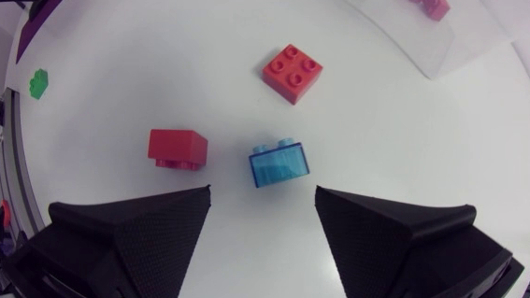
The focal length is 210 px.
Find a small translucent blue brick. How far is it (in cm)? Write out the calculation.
Pixel: (279, 164)
Edge pixels: (252, 168), (304, 154)
Span in pixels = √((304 - 252)² + (168 - 154)²) = 54 px
Physical span ≈ 3.1 cm
Distance = focal length × physical span / span in pixels = 210 × 3.1 / 54 = 12.1 cm
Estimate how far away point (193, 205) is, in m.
0.089
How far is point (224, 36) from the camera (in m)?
0.173
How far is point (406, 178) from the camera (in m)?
0.145
